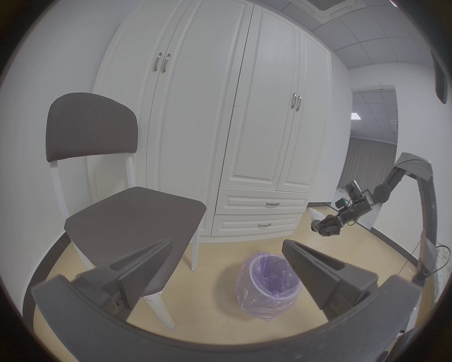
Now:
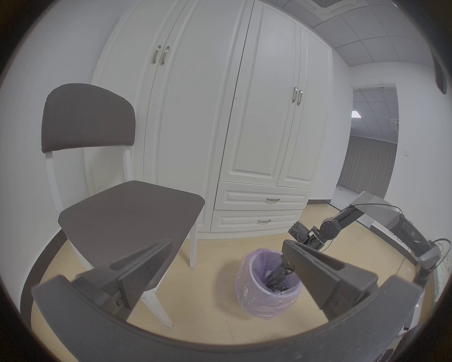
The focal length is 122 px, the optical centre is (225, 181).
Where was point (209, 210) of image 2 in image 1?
[210, 215]
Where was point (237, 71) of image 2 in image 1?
[237, 79]
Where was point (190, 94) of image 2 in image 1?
[191, 102]
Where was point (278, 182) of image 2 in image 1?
[277, 187]
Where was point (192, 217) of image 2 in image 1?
[194, 223]
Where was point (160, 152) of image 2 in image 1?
[162, 159]
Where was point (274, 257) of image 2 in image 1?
[273, 260]
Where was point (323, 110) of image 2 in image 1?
[322, 115]
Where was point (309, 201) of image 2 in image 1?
[309, 204]
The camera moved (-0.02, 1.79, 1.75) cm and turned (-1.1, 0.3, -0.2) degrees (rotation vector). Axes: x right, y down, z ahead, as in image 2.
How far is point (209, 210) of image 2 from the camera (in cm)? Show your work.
Same point in image 1: (210, 215)
Lens distortion: small
Without the rotation = (210, 215) rotated by (1.1, -0.3, 0.2) degrees = (209, 212)
Shift in y = 212 − 210 = 2 px, too small to triangulate
Depth ≈ 72.2 cm
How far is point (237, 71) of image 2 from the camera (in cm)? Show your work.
Same point in image 1: (237, 79)
Lens distortion: too large to triangulate
Depth ≈ 49.2 cm
